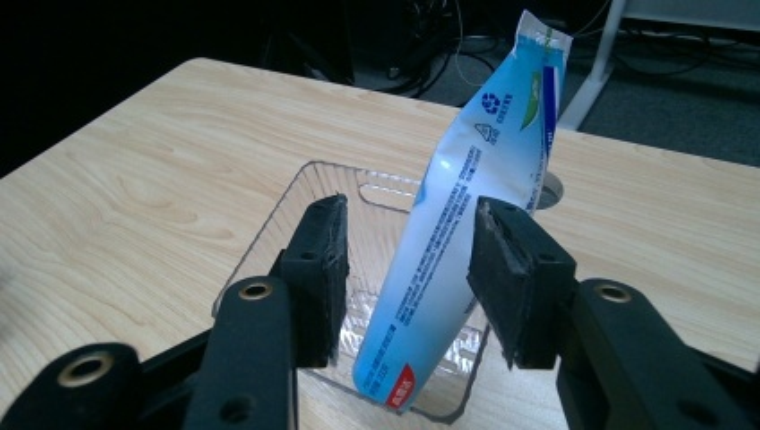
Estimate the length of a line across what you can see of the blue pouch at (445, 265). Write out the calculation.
True span ≈ 16.3 cm
Opposite edges: (383, 403), (552, 31)
Span in pixels = √((552 - 383)² + (403 - 31)²) = 409 px
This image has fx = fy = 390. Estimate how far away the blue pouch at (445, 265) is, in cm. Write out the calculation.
Distance = focal length × true span / span in pixels = 390 × 16.3 / 409 = 15.5 cm
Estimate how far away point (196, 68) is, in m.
0.573
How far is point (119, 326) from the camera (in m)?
0.293
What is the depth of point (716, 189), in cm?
29.1
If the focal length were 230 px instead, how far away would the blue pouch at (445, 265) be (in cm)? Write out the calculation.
Distance = focal length × true span / span in pixels = 230 × 16.3 / 409 = 9.2 cm
